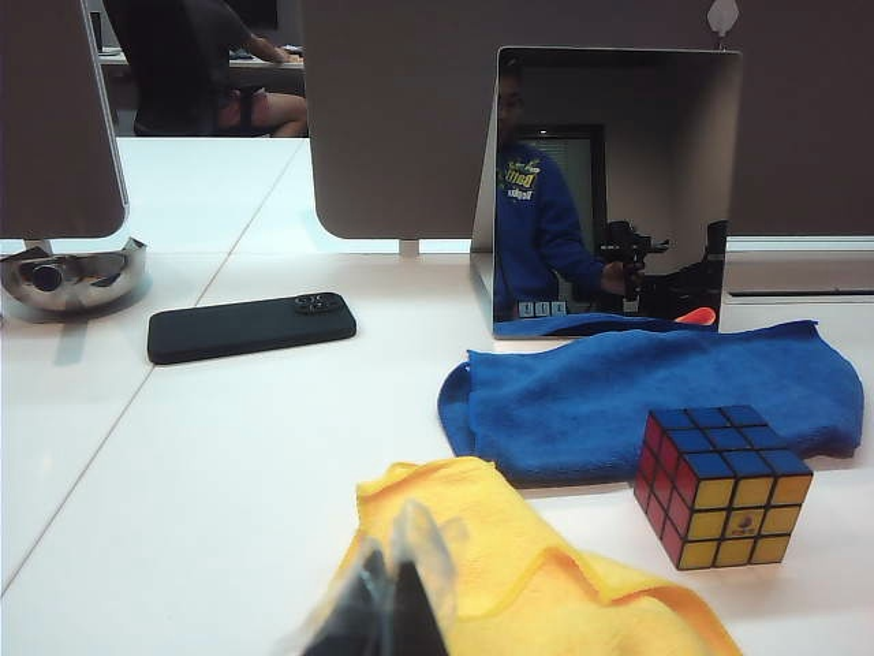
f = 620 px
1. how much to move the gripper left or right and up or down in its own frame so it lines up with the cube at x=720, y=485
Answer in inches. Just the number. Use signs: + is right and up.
(5.2, -4.8)
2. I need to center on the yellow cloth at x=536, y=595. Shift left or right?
right
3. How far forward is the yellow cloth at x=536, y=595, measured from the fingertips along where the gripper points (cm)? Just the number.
11.1
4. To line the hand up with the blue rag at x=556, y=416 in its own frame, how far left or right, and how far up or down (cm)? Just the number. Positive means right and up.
(7.7, -16.7)
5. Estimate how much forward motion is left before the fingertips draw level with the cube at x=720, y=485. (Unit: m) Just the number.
0.152
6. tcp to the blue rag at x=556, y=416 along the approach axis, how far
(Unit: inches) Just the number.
10.4
